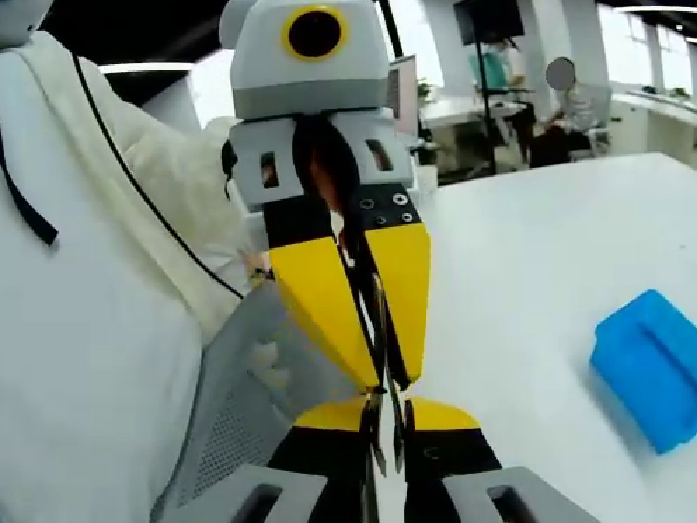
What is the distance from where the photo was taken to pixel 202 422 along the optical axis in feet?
0.64

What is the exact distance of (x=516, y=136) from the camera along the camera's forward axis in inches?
79.44

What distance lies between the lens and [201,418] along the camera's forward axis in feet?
0.65

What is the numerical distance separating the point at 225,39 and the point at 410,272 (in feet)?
0.48

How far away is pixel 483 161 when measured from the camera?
2226 mm

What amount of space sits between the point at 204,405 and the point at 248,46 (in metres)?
0.25

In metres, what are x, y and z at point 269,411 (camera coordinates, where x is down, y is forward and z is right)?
(0.139, 0.245, -0.076)

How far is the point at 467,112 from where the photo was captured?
5.903 ft

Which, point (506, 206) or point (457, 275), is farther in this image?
point (506, 206)

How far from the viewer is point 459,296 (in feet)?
1.29

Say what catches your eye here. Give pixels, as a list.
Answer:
- blue container (664, 370)

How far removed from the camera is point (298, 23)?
0.311 feet

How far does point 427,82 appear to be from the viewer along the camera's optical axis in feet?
8.68

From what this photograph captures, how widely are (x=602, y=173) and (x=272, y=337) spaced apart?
0.87m

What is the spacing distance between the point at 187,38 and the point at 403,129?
4.49m

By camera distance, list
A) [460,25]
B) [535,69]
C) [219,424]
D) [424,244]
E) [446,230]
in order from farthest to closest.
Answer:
[535,69]
[460,25]
[446,230]
[219,424]
[424,244]

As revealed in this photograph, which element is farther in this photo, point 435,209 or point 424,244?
point 435,209

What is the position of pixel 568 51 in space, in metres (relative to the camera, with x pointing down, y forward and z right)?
(-2.698, 2.229, 2.675)
